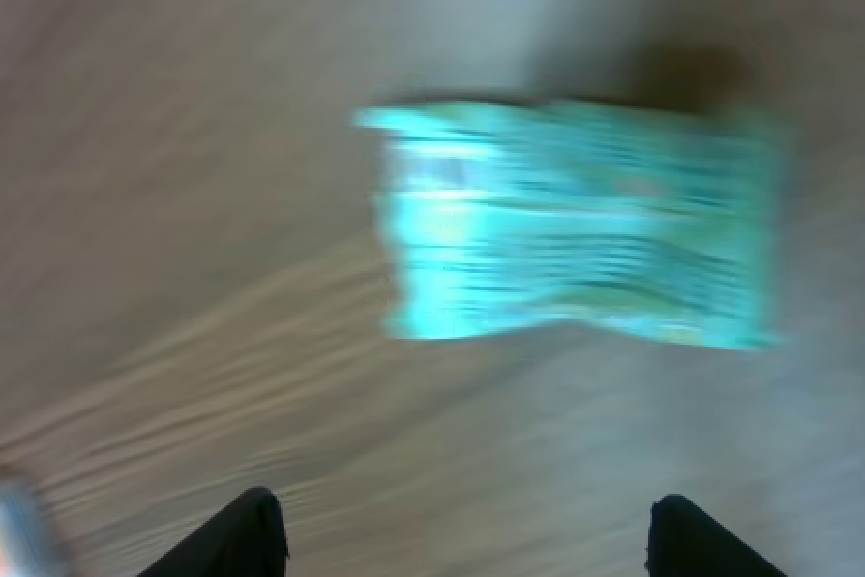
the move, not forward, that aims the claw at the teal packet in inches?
For a straight-on approach to the teal packet, shift the end effector 1.0in to the right and 0.6in up.
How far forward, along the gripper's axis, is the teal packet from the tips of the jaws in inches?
Ignoring sideways offset, the teal packet is ahead of the fingertips along the approach axis by 4.2in.
